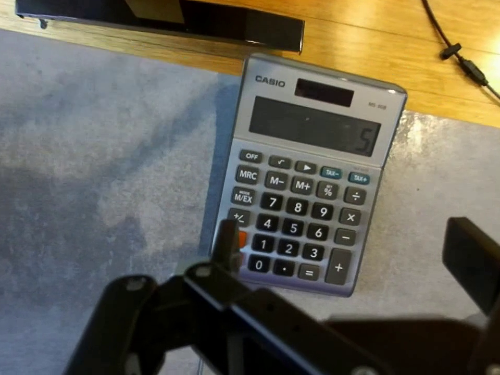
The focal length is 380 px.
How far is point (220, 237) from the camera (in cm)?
13.8
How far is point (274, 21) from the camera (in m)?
0.253
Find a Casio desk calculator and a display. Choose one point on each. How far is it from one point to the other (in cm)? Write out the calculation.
Casio desk calculator: pixel (316, 116), depth ~ 24.1 cm
Display: pixel (289, 121), depth ~ 24.1 cm
Difference in the image plane ~ 1.8 cm
Depth difference = 24.1 - 24.1 = 0.0 cm
Distance = sqrt(difference in the image plane**2 + depth difference**2) = sqrt(1.8**2 + 0.0**2) = 1.8 cm
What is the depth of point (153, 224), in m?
0.255
